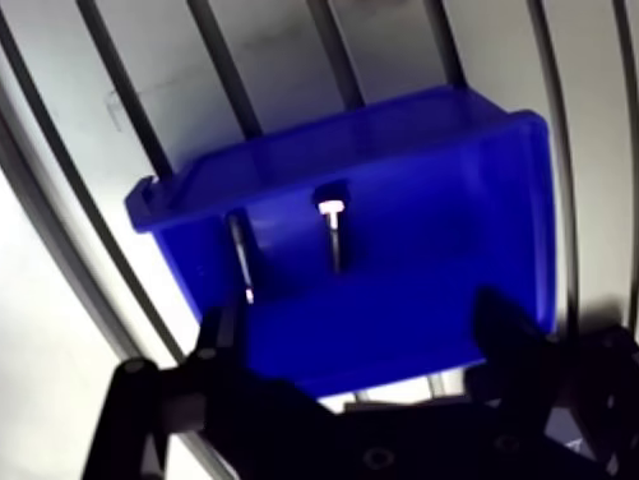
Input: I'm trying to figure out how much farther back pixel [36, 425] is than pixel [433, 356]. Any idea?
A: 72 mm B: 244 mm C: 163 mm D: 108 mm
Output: D: 108 mm
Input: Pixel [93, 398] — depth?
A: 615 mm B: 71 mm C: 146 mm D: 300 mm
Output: D: 300 mm
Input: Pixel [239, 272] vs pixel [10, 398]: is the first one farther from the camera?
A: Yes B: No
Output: B: No
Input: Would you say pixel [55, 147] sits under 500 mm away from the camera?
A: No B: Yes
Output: B: Yes
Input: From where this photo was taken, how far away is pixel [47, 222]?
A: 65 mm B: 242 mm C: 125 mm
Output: B: 242 mm
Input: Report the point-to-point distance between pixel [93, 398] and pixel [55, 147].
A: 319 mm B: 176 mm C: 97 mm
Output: B: 176 mm
